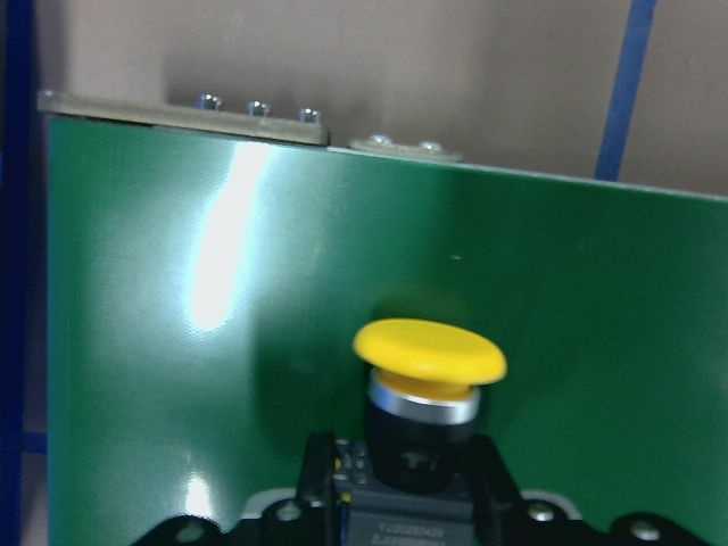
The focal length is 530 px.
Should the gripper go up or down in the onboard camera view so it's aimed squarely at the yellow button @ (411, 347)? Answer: up
